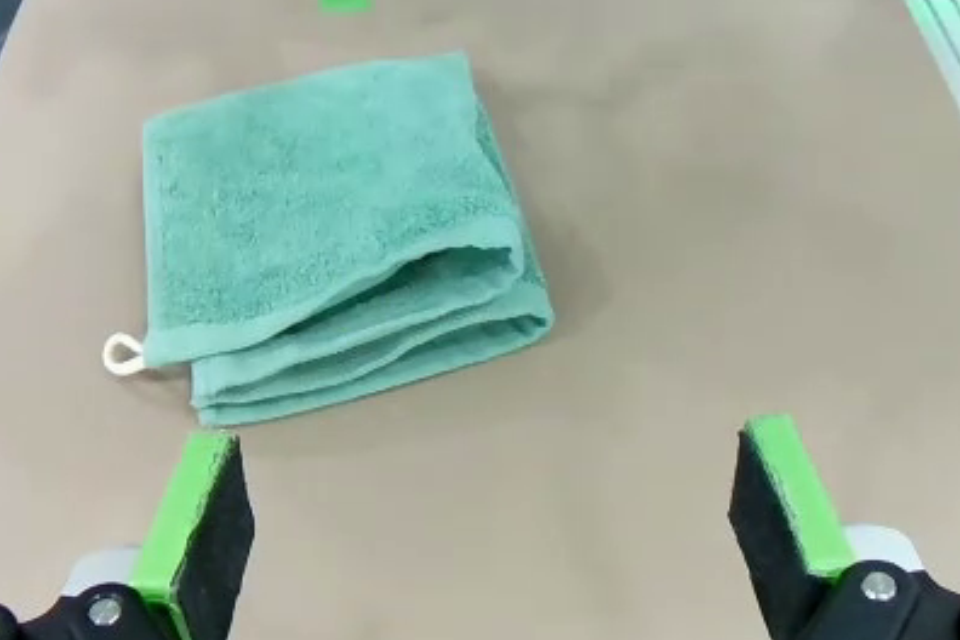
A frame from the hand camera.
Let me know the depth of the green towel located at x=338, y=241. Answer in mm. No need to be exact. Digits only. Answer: 397
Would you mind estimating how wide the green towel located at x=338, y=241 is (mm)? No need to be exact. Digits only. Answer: 178
